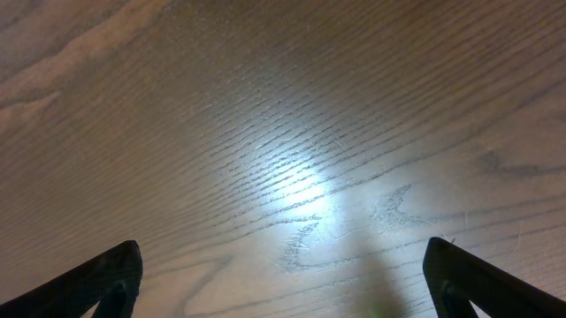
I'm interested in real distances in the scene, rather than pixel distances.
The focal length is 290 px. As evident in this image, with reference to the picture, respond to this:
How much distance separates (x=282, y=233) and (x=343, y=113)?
0.366ft

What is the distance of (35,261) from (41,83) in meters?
0.188

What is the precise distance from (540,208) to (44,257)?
1.416 feet

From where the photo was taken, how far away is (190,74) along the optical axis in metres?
0.189

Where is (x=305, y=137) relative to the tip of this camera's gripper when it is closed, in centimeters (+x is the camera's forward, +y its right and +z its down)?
(10.7, 1.8, -4.9)

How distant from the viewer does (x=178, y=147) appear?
8.41 inches

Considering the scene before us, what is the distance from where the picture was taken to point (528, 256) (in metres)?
0.228

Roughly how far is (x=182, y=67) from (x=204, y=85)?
0.018m

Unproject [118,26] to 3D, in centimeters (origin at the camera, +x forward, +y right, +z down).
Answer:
(18.0, -10.3, -8.4)

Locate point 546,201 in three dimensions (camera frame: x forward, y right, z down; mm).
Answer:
(207, 194, 32)

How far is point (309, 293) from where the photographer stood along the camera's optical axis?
0.267 m

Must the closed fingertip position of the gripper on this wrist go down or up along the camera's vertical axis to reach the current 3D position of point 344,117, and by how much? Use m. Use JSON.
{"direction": "up", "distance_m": 0.062}

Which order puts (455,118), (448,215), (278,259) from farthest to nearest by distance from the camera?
1. (278,259)
2. (448,215)
3. (455,118)

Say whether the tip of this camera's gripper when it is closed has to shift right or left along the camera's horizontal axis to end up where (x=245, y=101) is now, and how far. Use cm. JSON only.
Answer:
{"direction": "left", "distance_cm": 2.3}

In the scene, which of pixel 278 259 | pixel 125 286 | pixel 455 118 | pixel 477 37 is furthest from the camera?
pixel 278 259

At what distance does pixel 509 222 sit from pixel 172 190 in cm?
26.2

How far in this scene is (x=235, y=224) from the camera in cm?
23.9

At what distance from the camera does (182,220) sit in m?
0.243

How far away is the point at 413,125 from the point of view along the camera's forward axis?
0.191 metres

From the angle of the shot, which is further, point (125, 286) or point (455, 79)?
point (455, 79)

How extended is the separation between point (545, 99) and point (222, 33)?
20.5 cm

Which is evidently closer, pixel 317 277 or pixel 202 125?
pixel 202 125

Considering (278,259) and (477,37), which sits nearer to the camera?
(477,37)

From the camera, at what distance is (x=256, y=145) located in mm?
207

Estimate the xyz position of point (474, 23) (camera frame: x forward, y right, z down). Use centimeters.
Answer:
(16.3, 11.1, -7.7)

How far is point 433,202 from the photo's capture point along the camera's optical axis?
21.5 centimetres

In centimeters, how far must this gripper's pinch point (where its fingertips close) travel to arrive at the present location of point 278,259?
16.6
